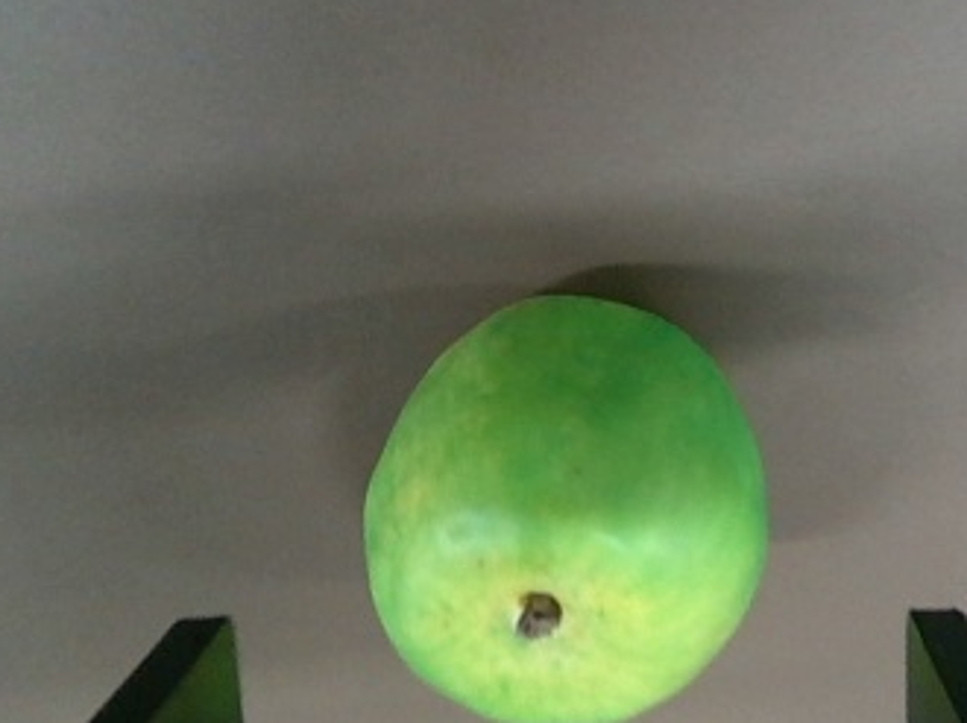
### Determine the physical width of the green apple. Use centimetres. Round it.
8

